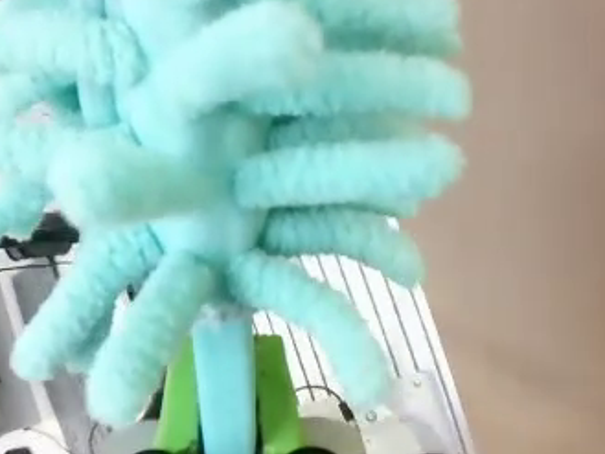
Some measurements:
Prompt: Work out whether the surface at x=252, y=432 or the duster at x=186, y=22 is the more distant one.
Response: The surface at x=252, y=432.

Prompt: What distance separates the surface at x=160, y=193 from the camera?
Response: 8.5 centimeters.

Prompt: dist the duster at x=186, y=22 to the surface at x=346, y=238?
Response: 4.2 centimeters.

